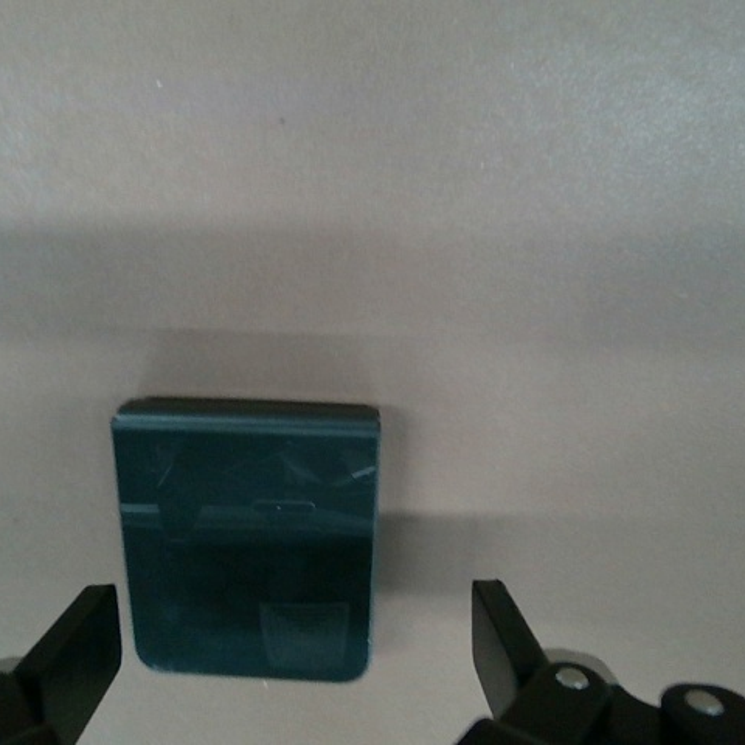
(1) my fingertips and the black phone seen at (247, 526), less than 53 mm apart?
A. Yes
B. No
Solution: A
